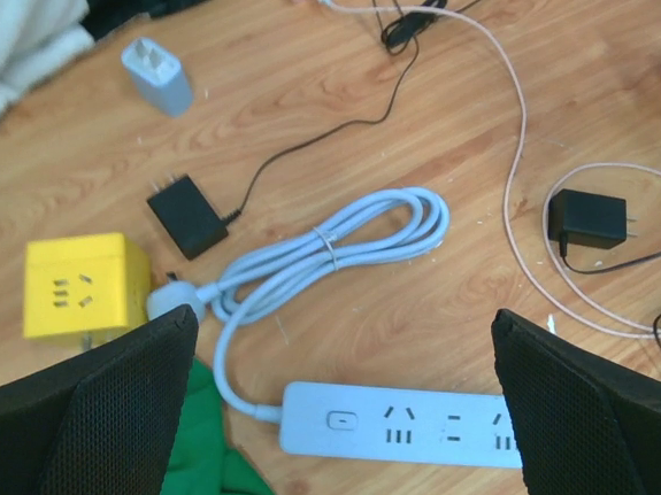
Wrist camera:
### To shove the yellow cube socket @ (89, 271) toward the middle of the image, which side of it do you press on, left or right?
left

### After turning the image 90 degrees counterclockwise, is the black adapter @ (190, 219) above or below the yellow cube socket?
above

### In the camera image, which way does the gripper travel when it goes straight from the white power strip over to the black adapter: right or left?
left

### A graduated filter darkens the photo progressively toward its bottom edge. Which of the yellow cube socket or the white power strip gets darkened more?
the white power strip

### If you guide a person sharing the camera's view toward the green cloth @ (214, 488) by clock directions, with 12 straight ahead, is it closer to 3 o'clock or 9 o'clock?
9 o'clock

